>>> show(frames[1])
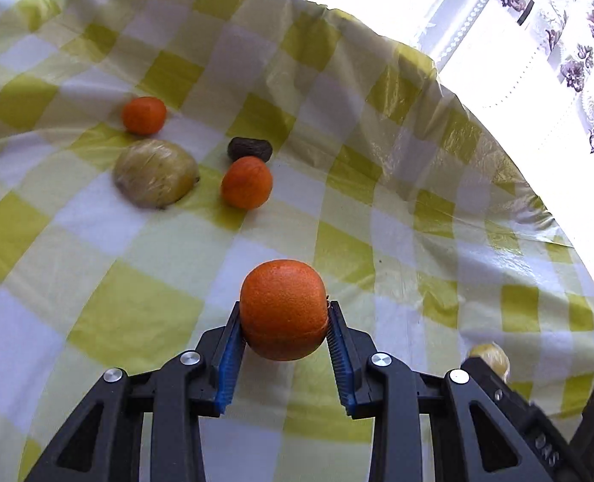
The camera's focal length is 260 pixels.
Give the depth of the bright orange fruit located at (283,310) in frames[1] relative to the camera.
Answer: Somewhere near 3.7 inches.
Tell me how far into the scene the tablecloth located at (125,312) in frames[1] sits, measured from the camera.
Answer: Looks like 4.2 inches.
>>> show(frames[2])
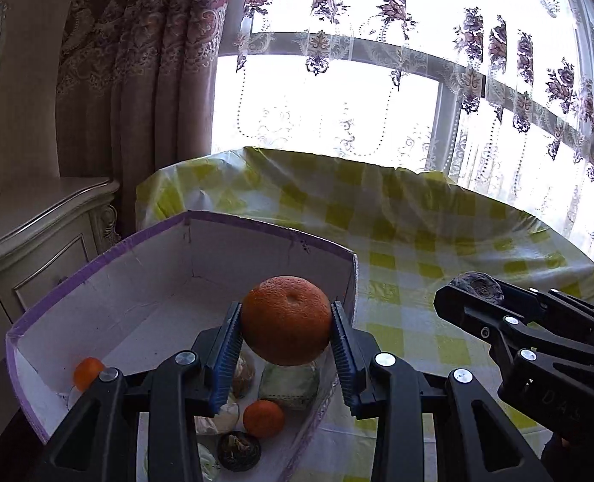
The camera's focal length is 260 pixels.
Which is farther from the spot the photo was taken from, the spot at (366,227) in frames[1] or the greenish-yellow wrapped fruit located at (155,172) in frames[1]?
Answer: The spot at (366,227) in frames[1] is deeper.
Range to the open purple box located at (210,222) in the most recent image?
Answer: It's roughly 13.8 inches from the lens.
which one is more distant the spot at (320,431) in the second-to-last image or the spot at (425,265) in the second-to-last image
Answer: The spot at (425,265) in the second-to-last image is further.
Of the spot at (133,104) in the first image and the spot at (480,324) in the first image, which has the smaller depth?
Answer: The spot at (133,104) in the first image is nearer the lens.
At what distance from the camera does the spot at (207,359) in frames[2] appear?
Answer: The spot at (207,359) in frames[2] sits about 3.1 inches away.
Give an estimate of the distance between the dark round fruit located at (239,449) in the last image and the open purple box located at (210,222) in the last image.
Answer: approx 11.2 inches
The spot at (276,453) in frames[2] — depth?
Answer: Estimated at 7.3 inches.
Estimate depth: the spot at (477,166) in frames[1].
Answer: It's about 11.0 inches away.
